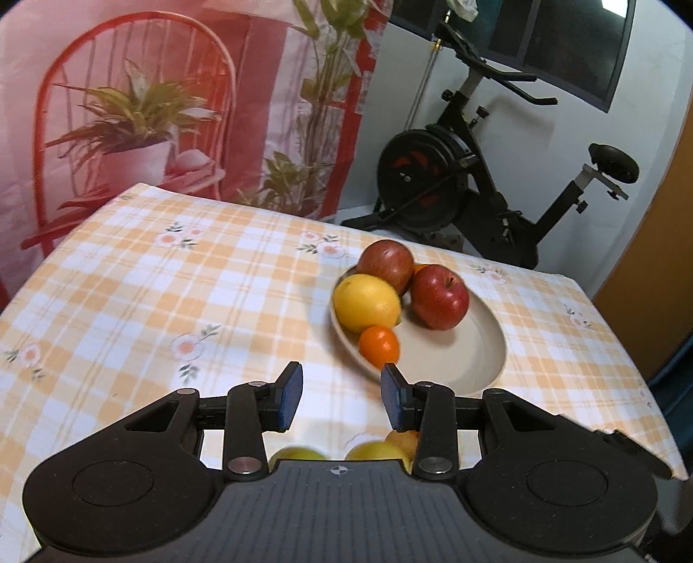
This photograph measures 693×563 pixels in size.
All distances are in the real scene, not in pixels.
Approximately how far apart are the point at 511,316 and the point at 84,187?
70.2 centimetres

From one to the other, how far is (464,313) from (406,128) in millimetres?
1480

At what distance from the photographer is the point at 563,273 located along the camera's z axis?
1.21 m

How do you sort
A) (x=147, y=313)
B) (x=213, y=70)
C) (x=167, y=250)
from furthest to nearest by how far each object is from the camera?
1. (x=213, y=70)
2. (x=167, y=250)
3. (x=147, y=313)

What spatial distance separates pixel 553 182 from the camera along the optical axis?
1118mm

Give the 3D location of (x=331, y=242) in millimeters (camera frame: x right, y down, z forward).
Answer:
(-12, -71, 440)

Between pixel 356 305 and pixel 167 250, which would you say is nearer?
pixel 356 305

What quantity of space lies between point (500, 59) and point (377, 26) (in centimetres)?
92.6

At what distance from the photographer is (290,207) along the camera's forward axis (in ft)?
3.00

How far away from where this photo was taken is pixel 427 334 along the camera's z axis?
13.07 inches

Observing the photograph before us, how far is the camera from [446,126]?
1.17 metres

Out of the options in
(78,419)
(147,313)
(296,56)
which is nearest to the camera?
(78,419)

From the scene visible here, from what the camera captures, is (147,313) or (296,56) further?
(296,56)

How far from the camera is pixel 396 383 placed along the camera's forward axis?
0.397ft

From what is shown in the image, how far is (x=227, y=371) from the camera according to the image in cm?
25.2

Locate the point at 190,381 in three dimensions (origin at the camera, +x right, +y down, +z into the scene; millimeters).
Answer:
(-120, 70, 235)

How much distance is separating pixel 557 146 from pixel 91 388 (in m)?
1.58

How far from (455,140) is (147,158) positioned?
1.11 meters

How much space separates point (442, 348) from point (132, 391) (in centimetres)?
29.3

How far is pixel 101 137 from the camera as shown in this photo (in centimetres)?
37.6

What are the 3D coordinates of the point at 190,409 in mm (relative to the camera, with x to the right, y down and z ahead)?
(-44, 34, 85)

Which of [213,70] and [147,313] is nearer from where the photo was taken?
[147,313]

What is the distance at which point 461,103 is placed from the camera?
3.498ft
